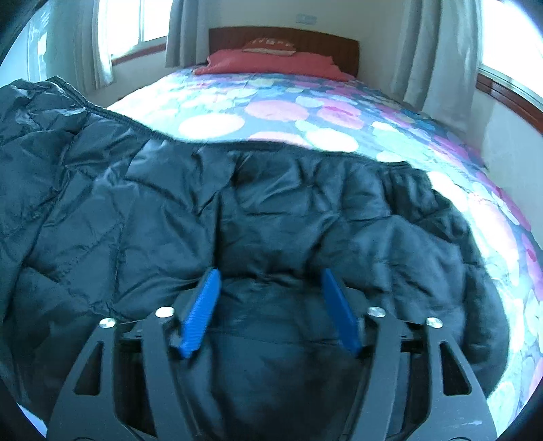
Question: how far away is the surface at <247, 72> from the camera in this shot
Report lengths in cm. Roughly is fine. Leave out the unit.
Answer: 101

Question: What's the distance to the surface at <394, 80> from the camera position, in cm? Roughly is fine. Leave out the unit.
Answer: 73

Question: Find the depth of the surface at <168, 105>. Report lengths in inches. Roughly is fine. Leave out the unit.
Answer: 19

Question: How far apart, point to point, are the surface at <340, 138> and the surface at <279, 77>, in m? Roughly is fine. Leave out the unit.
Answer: 0.76

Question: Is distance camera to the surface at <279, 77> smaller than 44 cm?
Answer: no

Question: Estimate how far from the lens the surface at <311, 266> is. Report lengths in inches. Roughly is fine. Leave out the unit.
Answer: 5

